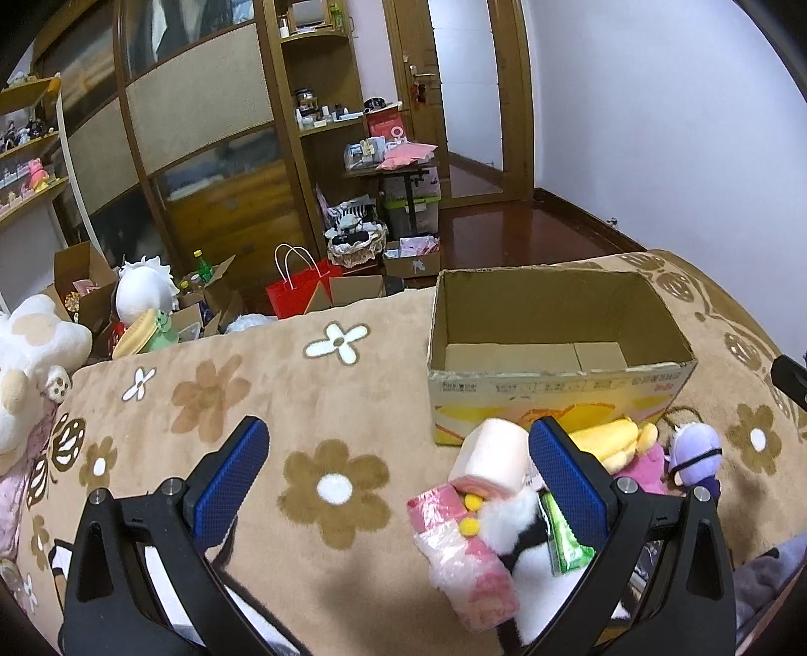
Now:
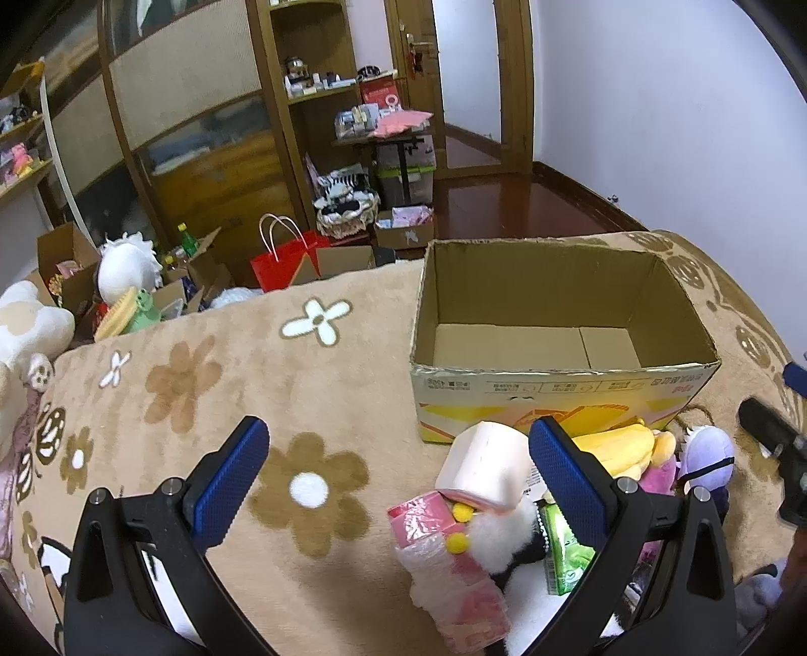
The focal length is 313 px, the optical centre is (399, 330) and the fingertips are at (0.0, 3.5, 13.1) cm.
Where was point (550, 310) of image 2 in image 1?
[546, 328]
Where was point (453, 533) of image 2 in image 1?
[465, 518]
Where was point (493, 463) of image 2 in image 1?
[498, 454]
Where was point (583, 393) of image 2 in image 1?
[572, 393]
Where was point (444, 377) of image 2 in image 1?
[455, 380]
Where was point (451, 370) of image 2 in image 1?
[461, 373]
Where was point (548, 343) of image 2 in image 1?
[545, 357]
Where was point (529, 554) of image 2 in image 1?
[533, 536]
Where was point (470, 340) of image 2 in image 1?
[476, 354]
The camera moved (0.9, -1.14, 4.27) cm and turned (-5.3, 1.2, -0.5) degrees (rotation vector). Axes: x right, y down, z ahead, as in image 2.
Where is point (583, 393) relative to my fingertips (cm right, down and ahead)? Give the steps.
In image 1: (572, 393)
Lens distortion: large, but it mostly cancels out here
Without the rotation = (572, 393) rotated by (5.3, -1.2, 0.5) degrees = (561, 364)
Shift in y = 364 - 393 = -29 px
Pixels from centre = 364 - 330 = 34 px
Depth = (focal length * move down - pixels from centre * move ahead) / shift = (313 * (-1.14) - 34 * 4.27) / (-29) = (-356.82 - 145.18) / (-29) = -502 / (-29) = 17.3 cm
Right of the camera: about 11.8 cm
Down from the camera: about 4.1 cm
Offset = (right, down, depth) - fingertips = (11.8, 4.1, 17.3) - (0.0, 3.5, 13.1) = (11.8, 0.6, 4.2) cm
Between the fingers? no
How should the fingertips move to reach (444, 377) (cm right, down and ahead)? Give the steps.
In image 1: (455, 380)
Lens distortion: small
Without the rotation = (455, 380) rotated by (5.3, -1.2, 0.5) degrees = (447, 351)
Shift in y = 351 - 377 = -26 px
Pixels from centre = 351 - 330 = 21 px
Depth = (focal length * move down - pixels from centre * move ahead) / shift = (313 * (-1.14) - 21 * 4.27) / (-26) = (-356.82 - 89.67) / (-26) = -446.49 / (-26) = 17.2 cm
Right of the camera = (x - centre x) * depth / focal length = (444 - 399) * 17.2 / 313 = 2.5 cm
Down from the camera = (y - centre y) * depth / focal length = (377 - 330) * 17.2 / 313 = 2.6 cm
Offset = (right, down, depth) - fingertips = (2.5, 2.6, 17.2) - (0.0, 3.5, 13.1) = (2.5, -0.9, 4.1) cm
Between the fingers? no
